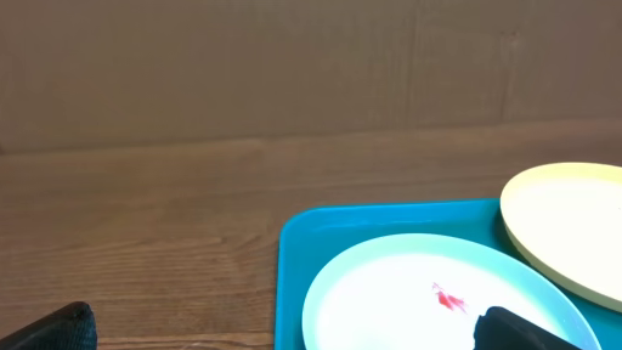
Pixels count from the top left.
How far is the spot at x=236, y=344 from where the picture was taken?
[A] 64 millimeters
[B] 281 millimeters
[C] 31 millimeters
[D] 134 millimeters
B
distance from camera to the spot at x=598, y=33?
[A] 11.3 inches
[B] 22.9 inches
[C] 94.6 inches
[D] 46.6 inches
B
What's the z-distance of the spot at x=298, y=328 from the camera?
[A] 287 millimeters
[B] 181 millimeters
A
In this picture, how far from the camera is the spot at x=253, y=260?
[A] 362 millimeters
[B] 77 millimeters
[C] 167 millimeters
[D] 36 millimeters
A
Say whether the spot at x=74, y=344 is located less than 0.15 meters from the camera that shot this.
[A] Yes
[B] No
A
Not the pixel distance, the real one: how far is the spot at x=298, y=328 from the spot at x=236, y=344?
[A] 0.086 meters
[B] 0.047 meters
B
